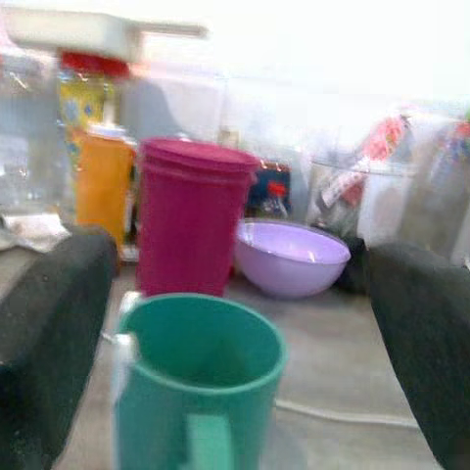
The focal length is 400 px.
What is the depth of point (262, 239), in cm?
50.7
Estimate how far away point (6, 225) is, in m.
0.498
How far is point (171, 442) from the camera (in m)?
0.158
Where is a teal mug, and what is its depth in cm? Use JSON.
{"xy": [195, 394], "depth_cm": 15.2}
